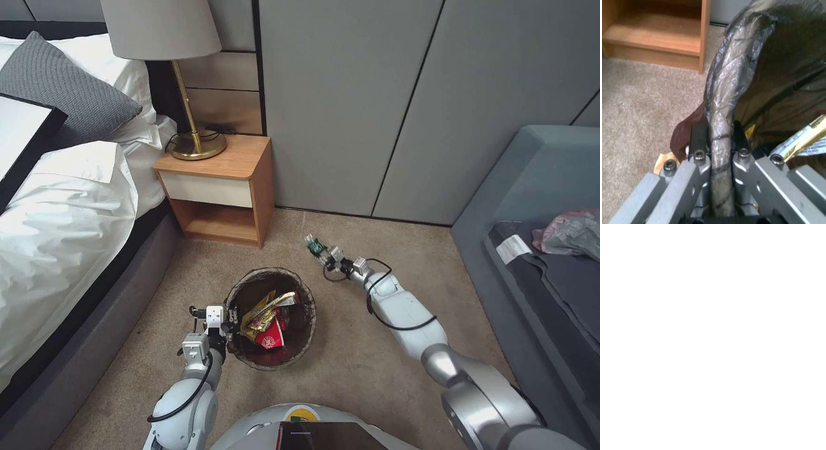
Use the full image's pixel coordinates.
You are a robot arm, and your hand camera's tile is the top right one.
Give the depth of the point at x=644, y=128 relative to the camera. Measure in millimeters. Use a full sentence. -> Looking through the camera, the point at x=644, y=128 is about 445 mm away.
How far away from the viewer does the point at x=694, y=11 sit? Measure in millimeters. Use a full sentence. -> The distance from the camera to the point at x=694, y=11 is 721 mm.
If I'm looking through this camera, how far away is the point at x=714, y=16? Measure in millimeters. Use a full sentence. -> The estimated depth of the point at x=714, y=16 from the camera is 775 mm.
How far does the camera sit from the point at x=688, y=102? Measure in millimeters. Use a full sentence. -> The photo places the point at x=688, y=102 at a depth of 521 mm.
distance from the point at x=694, y=11 to the point at x=635, y=142? Measure in millimeters. Use a full sentence. -> The Euclidean distance from the point at x=694, y=11 to the point at x=635, y=142 measures 539 mm.
Estimate how far from the lens the point at x=635, y=142 is. Measure in millimeters. Use a full sentence. -> In camera coordinates, the point at x=635, y=142 has a depth of 419 mm.
What's the distance to the point at x=622, y=191 from the camera position? Measure in millimeters. Use a full sentence. -> The camera sees the point at x=622, y=191 at a depth of 348 mm.
